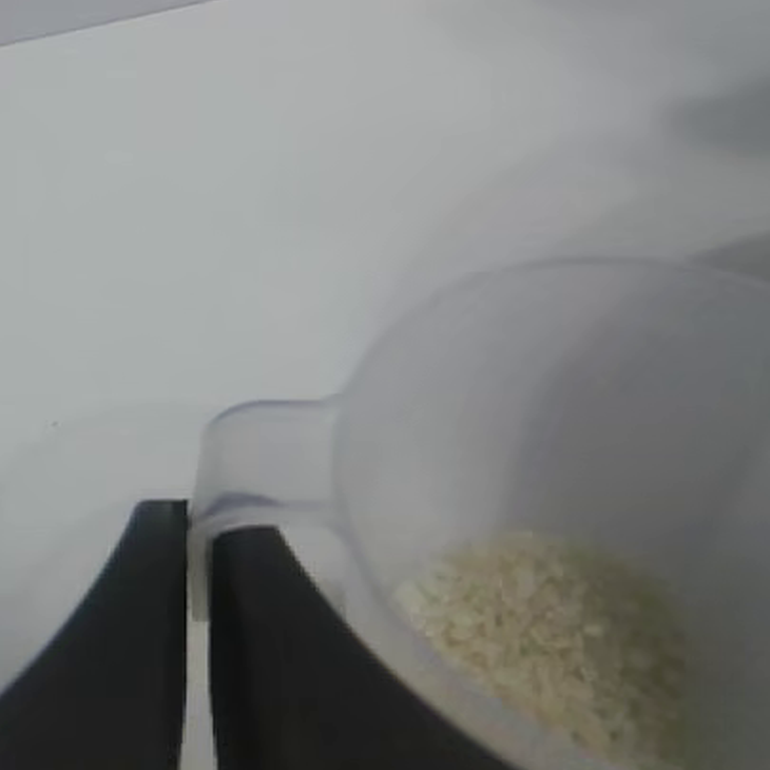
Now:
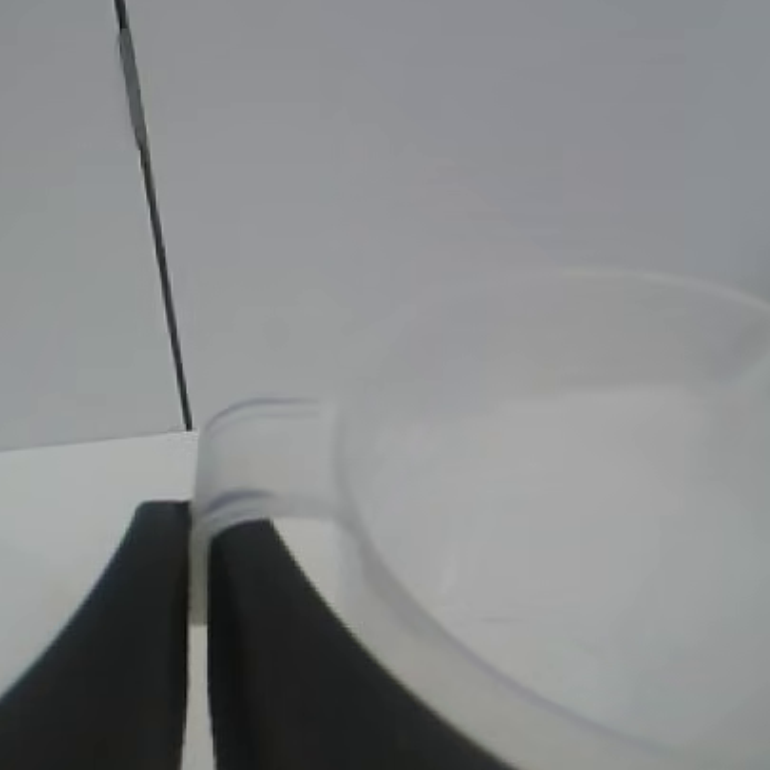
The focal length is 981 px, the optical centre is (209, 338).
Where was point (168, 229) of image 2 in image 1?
out of view
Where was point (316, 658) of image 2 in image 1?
on the gripper
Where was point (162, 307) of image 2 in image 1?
out of view
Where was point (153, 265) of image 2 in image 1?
out of view
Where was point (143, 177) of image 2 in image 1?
out of view
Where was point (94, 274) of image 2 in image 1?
out of view
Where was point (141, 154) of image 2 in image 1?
out of view
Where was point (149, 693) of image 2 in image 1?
on the gripper
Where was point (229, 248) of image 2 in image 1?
out of view
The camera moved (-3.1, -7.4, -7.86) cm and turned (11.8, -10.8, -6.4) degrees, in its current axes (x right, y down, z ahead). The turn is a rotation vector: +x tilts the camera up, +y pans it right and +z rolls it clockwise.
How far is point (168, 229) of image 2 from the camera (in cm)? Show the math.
Match in image 1: out of view, so can't triangulate
Depth ~ 41.9 cm
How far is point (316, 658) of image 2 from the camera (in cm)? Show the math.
Match in image 1: it moves with the camera, so can't triangulate
Depth ~ 8.3 cm
